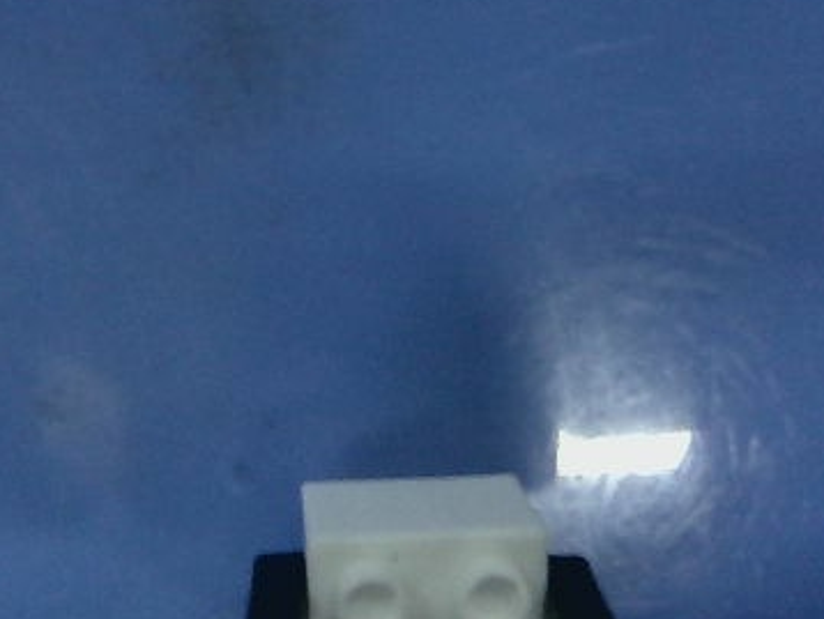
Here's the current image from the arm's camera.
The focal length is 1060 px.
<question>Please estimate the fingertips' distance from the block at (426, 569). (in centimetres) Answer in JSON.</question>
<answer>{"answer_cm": 2.4}</answer>
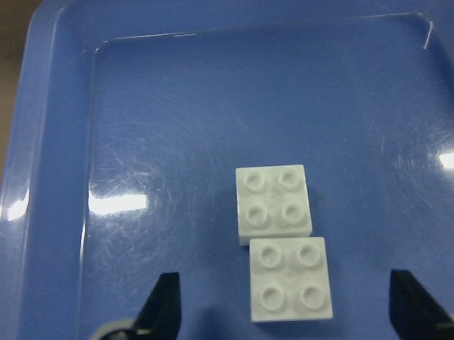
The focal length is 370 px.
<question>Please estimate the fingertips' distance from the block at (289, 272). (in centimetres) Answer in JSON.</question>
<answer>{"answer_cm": 1.3}</answer>
